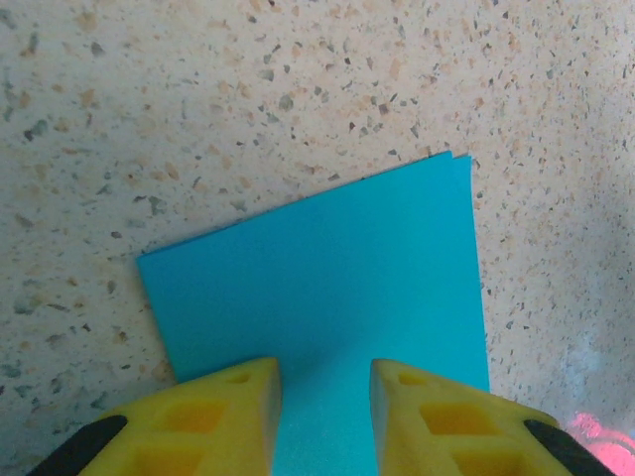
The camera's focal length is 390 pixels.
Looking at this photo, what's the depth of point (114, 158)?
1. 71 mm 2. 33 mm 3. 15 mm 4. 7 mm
1
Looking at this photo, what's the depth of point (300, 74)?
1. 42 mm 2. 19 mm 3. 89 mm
3
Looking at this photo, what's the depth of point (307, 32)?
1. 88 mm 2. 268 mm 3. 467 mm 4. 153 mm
1
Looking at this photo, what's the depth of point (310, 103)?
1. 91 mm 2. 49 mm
1
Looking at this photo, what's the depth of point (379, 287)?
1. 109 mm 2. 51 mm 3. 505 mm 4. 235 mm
1
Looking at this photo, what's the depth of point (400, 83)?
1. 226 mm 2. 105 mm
2
